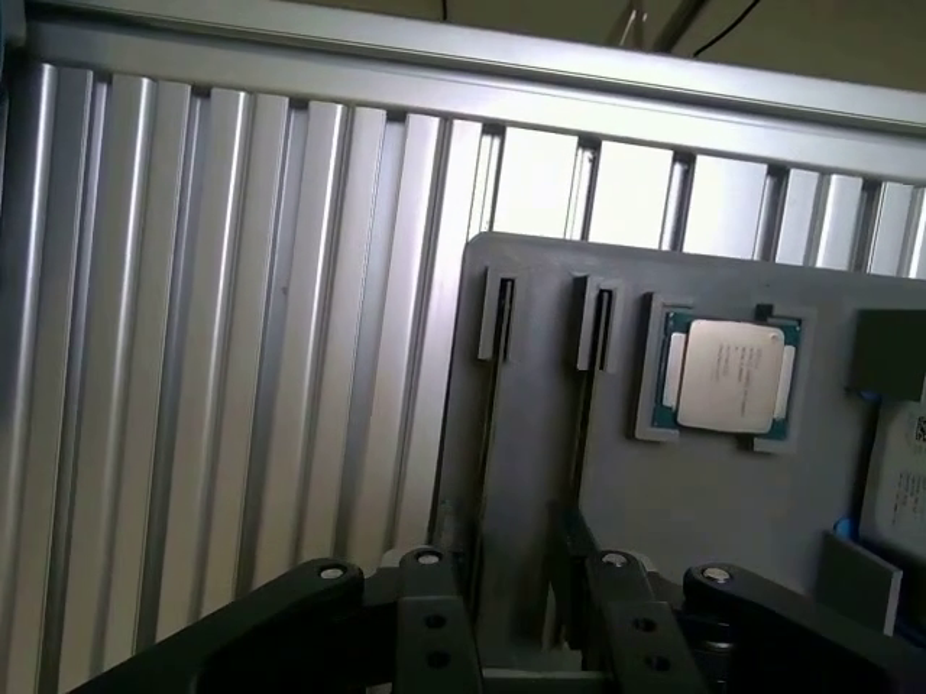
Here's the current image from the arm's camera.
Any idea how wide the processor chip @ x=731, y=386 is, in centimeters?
around 3.8 cm
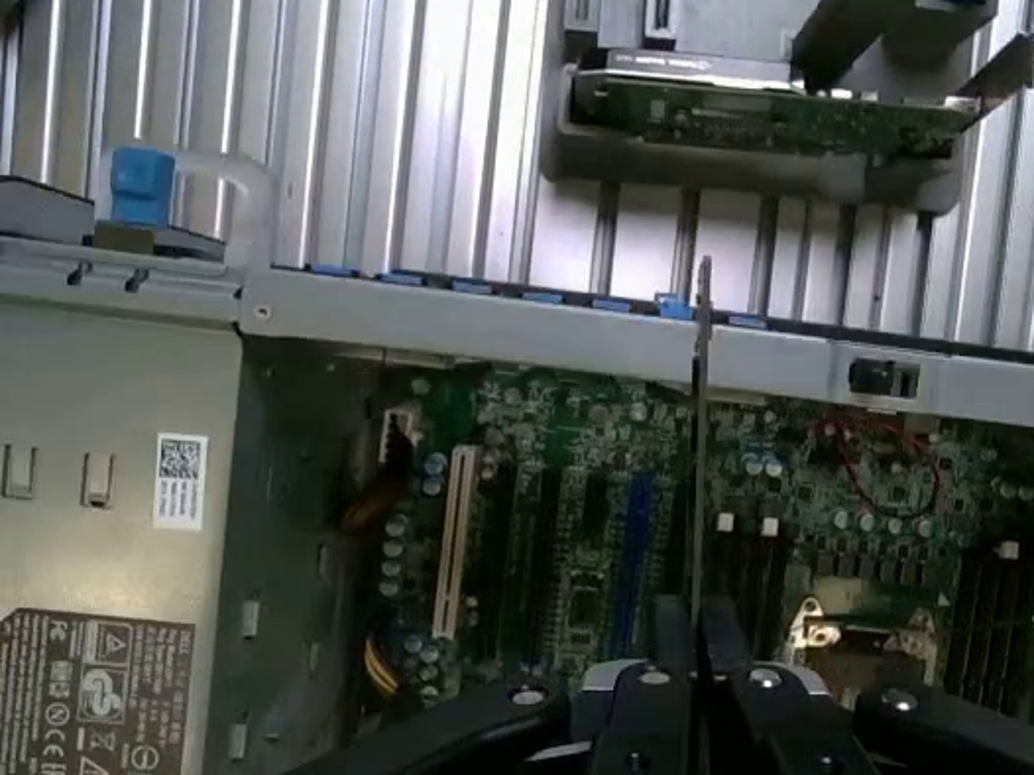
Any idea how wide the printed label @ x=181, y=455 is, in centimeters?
around 1.2 cm
